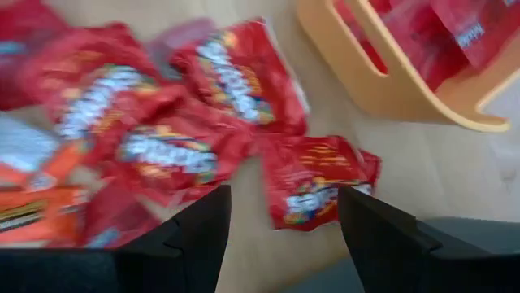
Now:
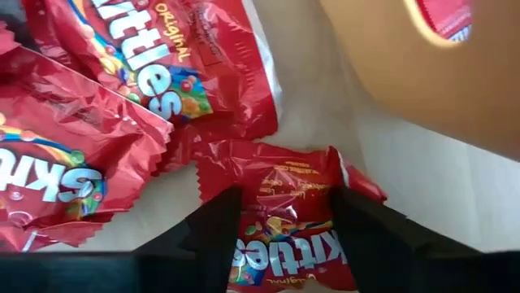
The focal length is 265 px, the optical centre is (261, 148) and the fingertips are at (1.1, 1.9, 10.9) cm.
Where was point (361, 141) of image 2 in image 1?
[358, 134]
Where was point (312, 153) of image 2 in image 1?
[330, 139]
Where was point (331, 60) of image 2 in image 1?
[336, 90]
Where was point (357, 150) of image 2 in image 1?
[355, 140]
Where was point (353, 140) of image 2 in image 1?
[353, 133]
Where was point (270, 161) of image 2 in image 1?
[308, 145]
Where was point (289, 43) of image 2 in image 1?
[313, 83]
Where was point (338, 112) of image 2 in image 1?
[342, 118]
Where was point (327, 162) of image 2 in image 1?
[340, 144]
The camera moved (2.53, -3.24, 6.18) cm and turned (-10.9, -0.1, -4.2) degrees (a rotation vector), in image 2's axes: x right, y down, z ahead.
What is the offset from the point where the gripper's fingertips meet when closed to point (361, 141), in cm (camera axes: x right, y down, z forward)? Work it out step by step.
Same point in image 1: (358, 134)
Lens distortion: small
With the camera's turn undone = (358, 134) rotated by (10.9, 0.1, 4.2) degrees = (364, 90)
Parallax in y = 90 - 141 = -51 px
Pixels from centre = 90 - 148 = -58 px
Depth = (focal length * move down - pixels from centre * move ahead) / parallax = (265 * (-3.24) - (-58) * 6.18) / (-51) = (-858.6 - (-358.44)) / (-51) = -500.16 / (-51) = 9.8 cm
Right of the camera = (x - centre x) * depth / focal length = (361 - 261) * 9.8 / 265 = 3.7 cm
Down from the camera = (y - centre y) * depth / focal length = (141 - 148) * 9.8 / 265 = -0.3 cm
From the fingertips = (right, down, depth) - fingertips = (3.7, -0.3, 9.8) - (1.1, 1.9, 10.9) = (2.6, -2.2, -1.1) cm
Would closing now pinch that exact spot? no
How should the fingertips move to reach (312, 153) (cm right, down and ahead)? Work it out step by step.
Same point in image 1: (330, 139)
Lens distortion: small
With the camera's turn undone = (330, 139) rotated by (10.9, 0.1, 4.2) degrees = (334, 93)
Parallax in y = 93 - 153 = -60 px
Pixels from centre = 93 - 148 = -55 px
Depth = (focal length * move down - pixels from centre * move ahead) / parallax = (265 * (-3.24) - (-55) * 6.18) / (-60) = (-858.6 - (-339.9)) / (-60) = -518.7 / (-60) = 8.6 cm
Right of the camera = (x - centre x) * depth / focal length = (312 - 261) * 8.6 / 265 = 1.7 cm
Down from the camera = (y - centre y) * depth / focal length = (153 - 148) * 8.6 / 265 = 0.2 cm
From the fingertips = (right, down, depth) - fingertips = (1.7, 0.2, 8.6) - (1.1, 1.9, 10.9) = (0.6, -1.7, -2.3) cm
Would closing now pinch that exact spot? no
